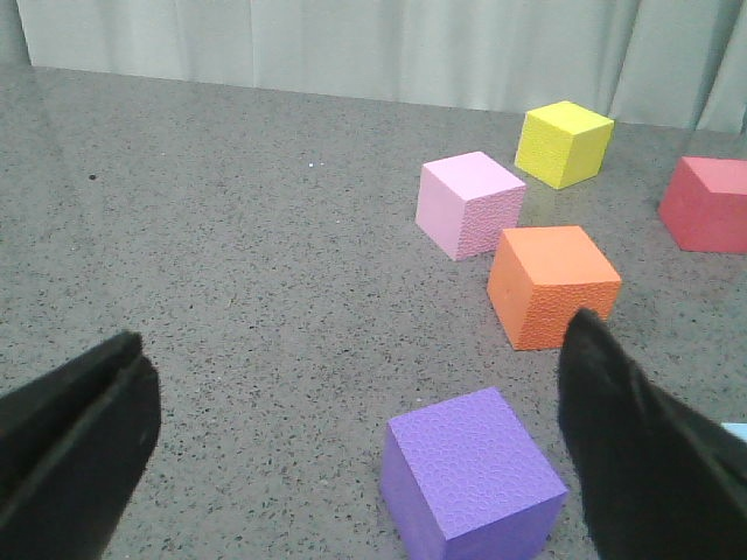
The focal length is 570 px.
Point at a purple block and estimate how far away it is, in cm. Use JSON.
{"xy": [470, 489], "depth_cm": 24.5}
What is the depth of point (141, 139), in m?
0.606
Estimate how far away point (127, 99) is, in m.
0.681
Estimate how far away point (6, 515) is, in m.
0.062
